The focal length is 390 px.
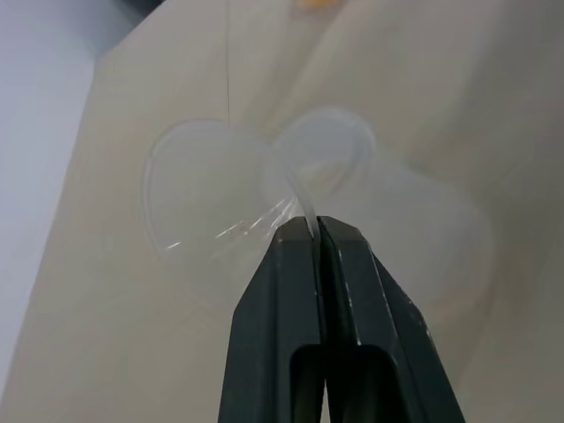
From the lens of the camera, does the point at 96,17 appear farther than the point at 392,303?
Yes

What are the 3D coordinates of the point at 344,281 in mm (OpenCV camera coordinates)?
(11, 12, 66)

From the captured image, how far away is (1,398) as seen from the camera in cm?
49.7

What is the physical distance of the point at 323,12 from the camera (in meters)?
0.346

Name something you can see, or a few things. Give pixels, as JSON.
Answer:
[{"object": "clear funnel", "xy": [295, 190]}]

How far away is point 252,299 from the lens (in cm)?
6.6

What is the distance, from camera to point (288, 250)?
7.2cm

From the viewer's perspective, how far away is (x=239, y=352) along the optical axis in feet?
0.199

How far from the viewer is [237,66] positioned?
1.357 feet

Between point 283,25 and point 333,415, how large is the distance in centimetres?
38.2

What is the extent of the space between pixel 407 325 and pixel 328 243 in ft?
0.071

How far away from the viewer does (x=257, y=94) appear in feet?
1.201

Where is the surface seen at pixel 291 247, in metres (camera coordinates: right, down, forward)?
(0.002, 0.007, 0.073)

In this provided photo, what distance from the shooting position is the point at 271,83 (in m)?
0.361

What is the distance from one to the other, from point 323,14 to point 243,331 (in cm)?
34.9

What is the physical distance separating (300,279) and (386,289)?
0.049ft
